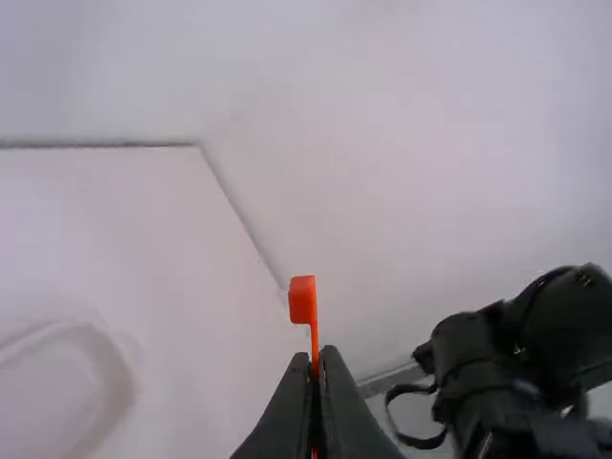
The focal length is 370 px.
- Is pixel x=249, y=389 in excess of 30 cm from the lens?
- yes
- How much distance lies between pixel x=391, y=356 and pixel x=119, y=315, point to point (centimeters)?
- 68.7 cm
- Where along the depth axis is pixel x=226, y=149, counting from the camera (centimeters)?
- 98.9 cm
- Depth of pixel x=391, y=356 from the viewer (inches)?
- 38.6 in
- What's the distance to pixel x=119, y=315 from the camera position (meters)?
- 0.543 m
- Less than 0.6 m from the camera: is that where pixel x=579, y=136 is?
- no
